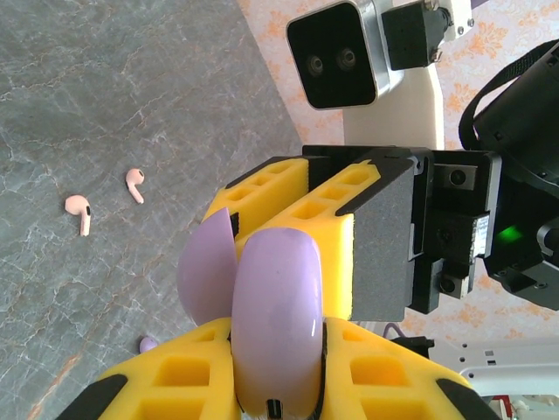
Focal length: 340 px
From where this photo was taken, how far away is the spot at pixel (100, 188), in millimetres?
approximately 298 millimetres

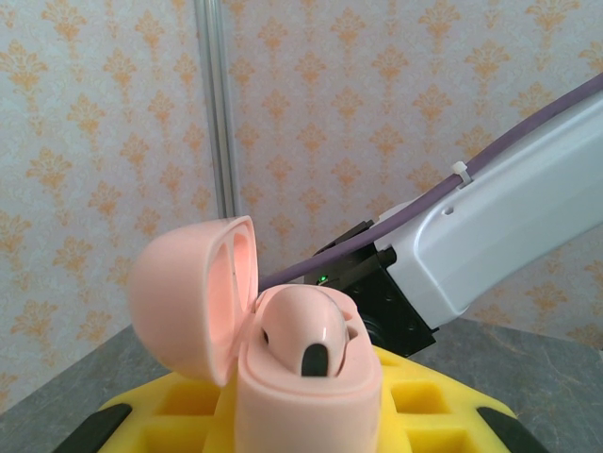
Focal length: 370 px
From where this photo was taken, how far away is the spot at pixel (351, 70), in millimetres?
approximately 627 millimetres

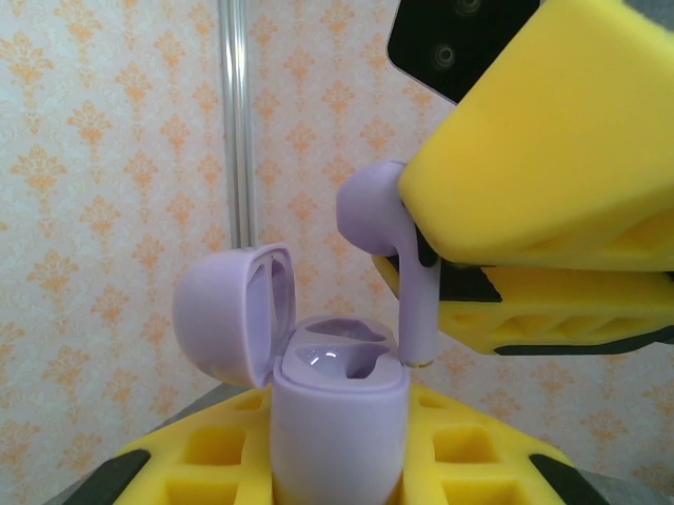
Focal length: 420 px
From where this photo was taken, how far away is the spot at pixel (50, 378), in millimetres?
approximately 509 millimetres

